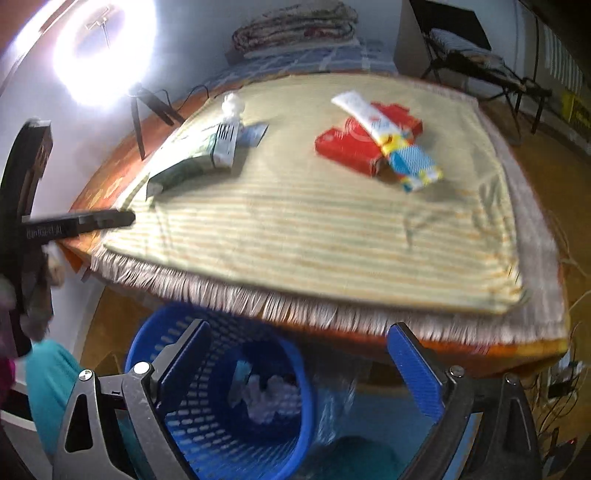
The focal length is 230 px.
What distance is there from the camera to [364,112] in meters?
0.227

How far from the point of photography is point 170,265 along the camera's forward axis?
0.682ft

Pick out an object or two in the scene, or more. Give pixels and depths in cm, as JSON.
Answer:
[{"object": "blue basket", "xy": [221, 402], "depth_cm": 37.4}]

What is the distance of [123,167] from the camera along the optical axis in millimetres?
434

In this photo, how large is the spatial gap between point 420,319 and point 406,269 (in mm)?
41

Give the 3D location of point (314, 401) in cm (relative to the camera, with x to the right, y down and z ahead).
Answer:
(1.6, 12.9, 17.4)

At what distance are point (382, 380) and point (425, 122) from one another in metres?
0.462

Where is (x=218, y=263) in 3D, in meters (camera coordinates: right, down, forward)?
(-0.070, 0.006, 0.197)

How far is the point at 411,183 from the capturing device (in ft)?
0.603

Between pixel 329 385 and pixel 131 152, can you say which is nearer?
pixel 329 385

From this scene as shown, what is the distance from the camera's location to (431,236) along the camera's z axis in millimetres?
172

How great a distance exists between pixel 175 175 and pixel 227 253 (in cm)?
15.6

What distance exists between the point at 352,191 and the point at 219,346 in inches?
13.40

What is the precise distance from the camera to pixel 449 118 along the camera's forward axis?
26.1 centimetres

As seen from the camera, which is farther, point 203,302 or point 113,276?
point 113,276

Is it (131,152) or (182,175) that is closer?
(182,175)

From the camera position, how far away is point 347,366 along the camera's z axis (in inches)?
15.83

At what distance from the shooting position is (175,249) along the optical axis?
218mm
